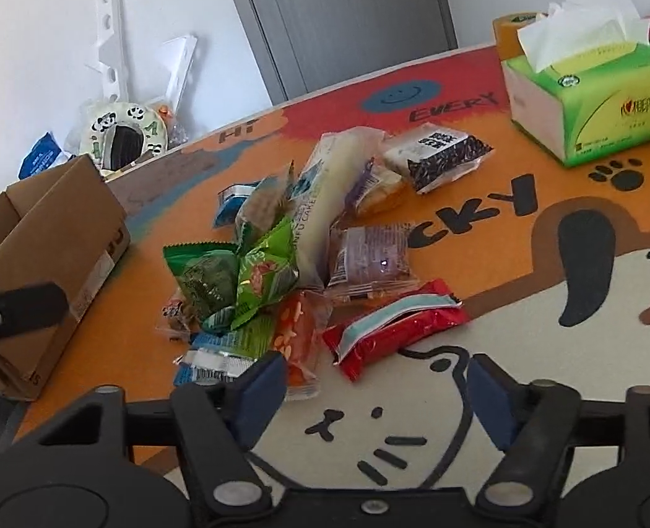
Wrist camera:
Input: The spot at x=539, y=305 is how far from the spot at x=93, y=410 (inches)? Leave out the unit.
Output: 8.1
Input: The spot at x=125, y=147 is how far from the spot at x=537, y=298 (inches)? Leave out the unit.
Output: 72.0
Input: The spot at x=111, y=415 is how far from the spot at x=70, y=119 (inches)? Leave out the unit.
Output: 88.5
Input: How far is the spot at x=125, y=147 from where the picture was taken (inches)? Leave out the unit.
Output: 67.7
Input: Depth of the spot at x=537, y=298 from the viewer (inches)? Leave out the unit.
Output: 8.7
